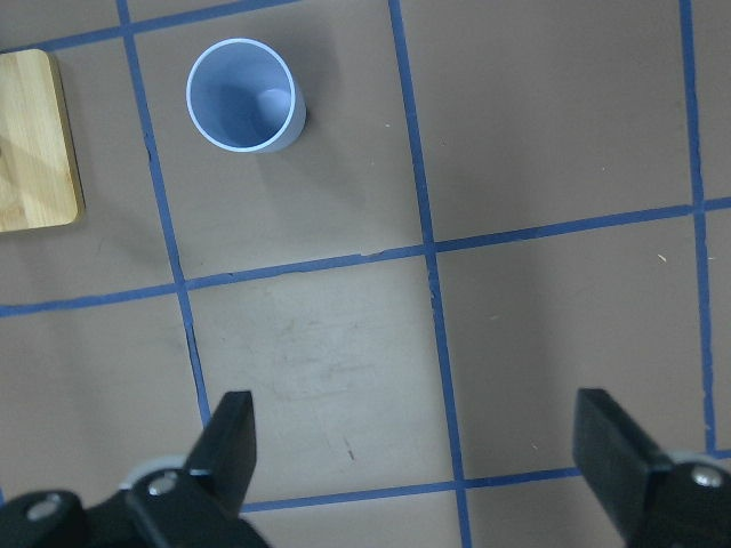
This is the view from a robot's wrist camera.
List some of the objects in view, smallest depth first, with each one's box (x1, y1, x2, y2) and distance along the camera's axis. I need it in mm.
1. blue plastic cup: [186, 38, 306, 153]; 460 mm
2. wooden cutting board: [0, 49, 83, 232]; 494 mm

